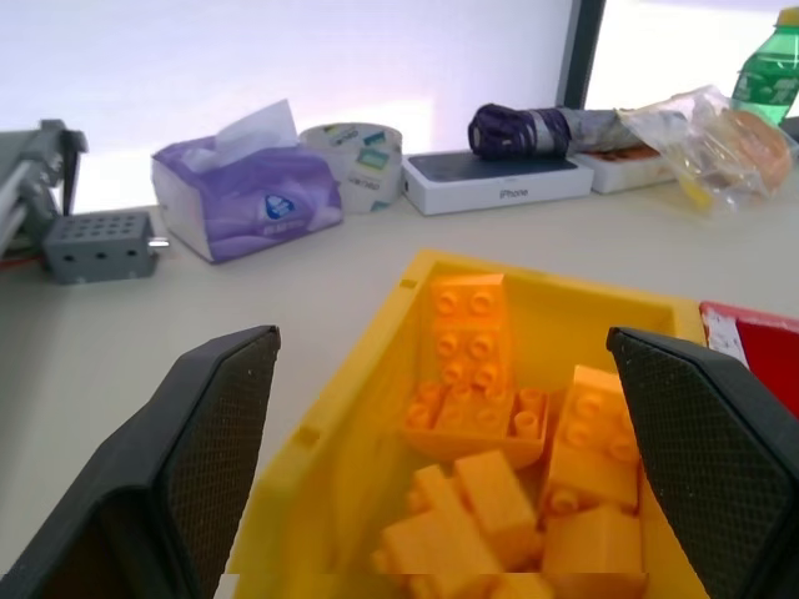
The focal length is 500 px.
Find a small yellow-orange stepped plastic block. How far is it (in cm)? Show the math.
Pixel: (592, 548)
Edges: (544, 551), (641, 551)
Size in pixels = 641 - 544 = 97 px
Physical size: about 3.0 cm
Depth = focal length * physical size / size in pixels = 500 * 3.0 / 97 = 15.5 cm
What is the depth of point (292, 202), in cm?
38.8
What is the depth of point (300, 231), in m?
0.400
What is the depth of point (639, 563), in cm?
15.2
